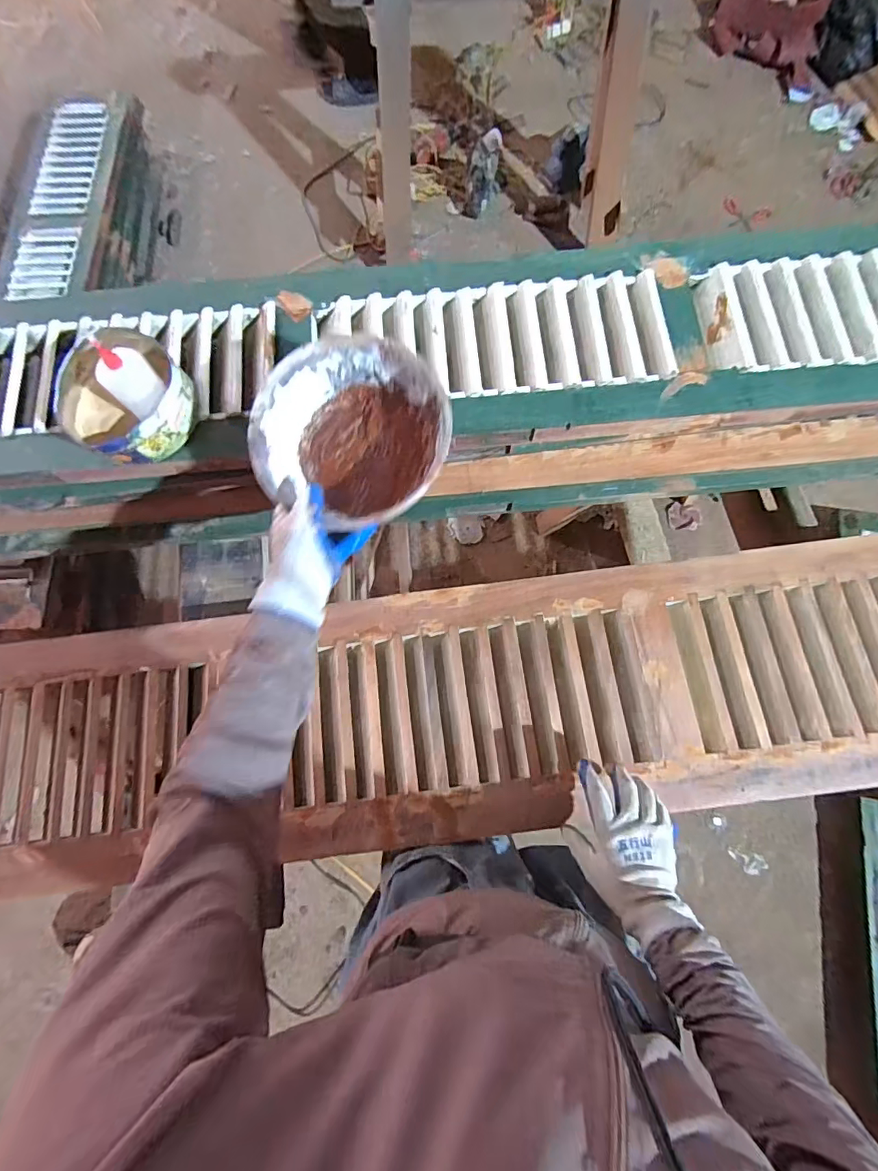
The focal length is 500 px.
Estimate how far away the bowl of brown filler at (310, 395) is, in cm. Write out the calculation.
Edges: (247, 433), (452, 433)
Physical span ~ 23.0 cm
Span in the image = 452 - 247 = 205 px
Distance = focal length * physical span / span in the image = 500 * 23.0 / 205 = 56.1 cm
